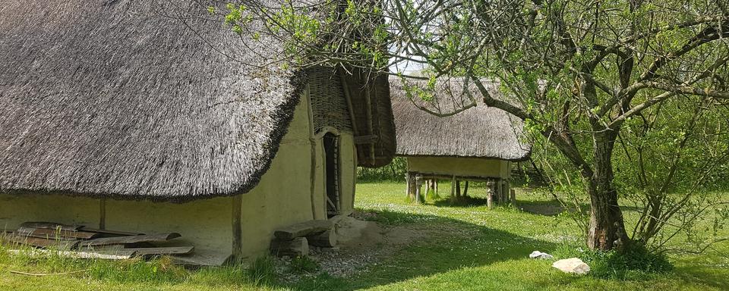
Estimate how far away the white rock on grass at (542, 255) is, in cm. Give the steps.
Edges: (528, 255), (553, 256)
Physical size ≈ 38.1 cm
Size in pixels = √((553 − 528)² + (256 − 255)²) = 25 px
Focal length ≈ 580 px
Depth = focal length × physical size ÷ size in pixels = 580 × 38.1 ÷ 25 = 883.9 cm
